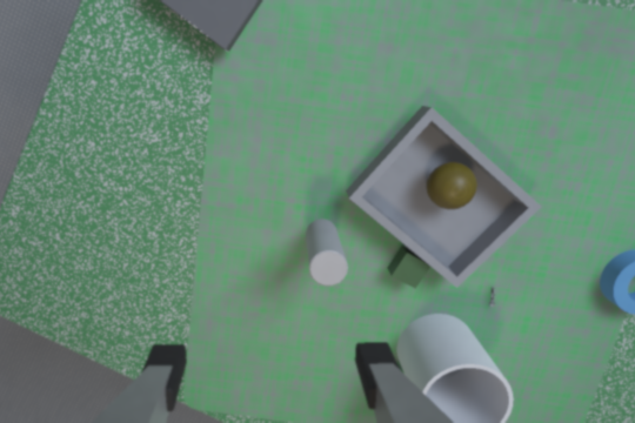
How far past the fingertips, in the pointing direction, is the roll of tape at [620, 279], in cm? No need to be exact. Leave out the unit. 24
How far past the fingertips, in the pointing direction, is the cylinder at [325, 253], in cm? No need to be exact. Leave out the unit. 19
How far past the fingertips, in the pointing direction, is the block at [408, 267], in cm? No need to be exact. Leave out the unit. 25
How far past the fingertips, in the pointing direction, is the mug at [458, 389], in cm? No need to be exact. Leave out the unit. 24
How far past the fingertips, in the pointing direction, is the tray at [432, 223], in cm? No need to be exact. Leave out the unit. 26
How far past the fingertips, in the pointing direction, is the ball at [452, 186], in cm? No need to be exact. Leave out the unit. 23
